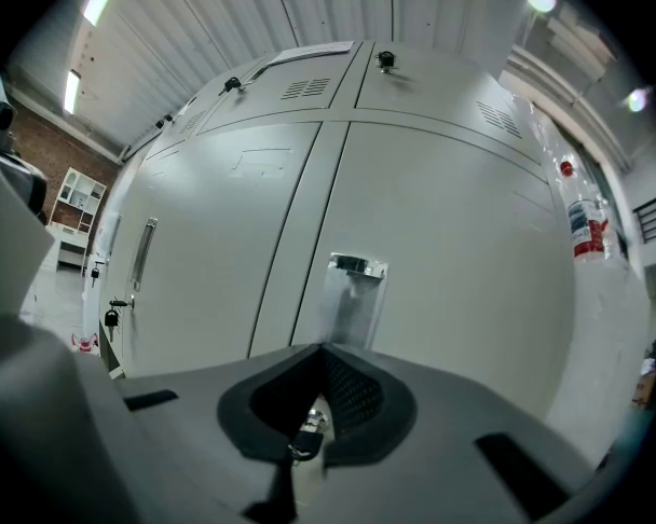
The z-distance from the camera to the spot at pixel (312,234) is twelve centimetres.
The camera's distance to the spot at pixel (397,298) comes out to eleven centimetres.
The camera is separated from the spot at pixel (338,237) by twelve centimetres.
